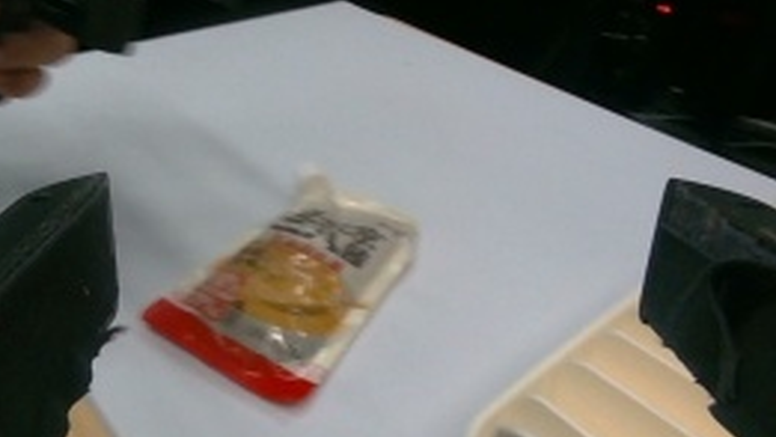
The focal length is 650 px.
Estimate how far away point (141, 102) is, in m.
0.542
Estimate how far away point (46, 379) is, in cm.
7.4
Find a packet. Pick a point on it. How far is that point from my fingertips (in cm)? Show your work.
Where the fingertips would meet: at (364, 230), depth ≈ 11.2 cm
Packet: at (269, 313), depth ≈ 32.3 cm
Ahead = object depth − fingertip depth = 32.3 − 11.2 = 21.1 cm
Right of the fingertips ≈ -3.1 cm
Down from the fingertips ≈ 5.7 cm
Straight-line distance = √(ahead² + right² + down²) = √(21.1² + (-3.1)² + 5.7²) = 22.1 cm
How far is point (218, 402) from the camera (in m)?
0.293
